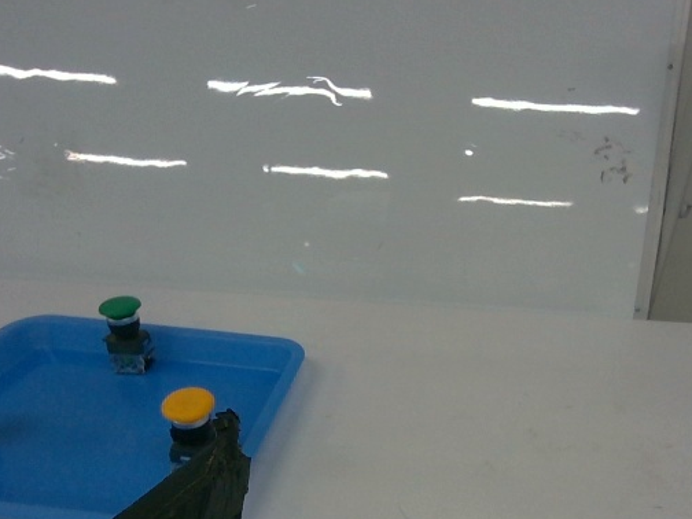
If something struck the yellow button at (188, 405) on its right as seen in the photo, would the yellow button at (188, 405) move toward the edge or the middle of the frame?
The edge

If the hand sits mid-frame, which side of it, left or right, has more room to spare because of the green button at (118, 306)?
Right

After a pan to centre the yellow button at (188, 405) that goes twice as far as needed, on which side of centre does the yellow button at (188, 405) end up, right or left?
Right

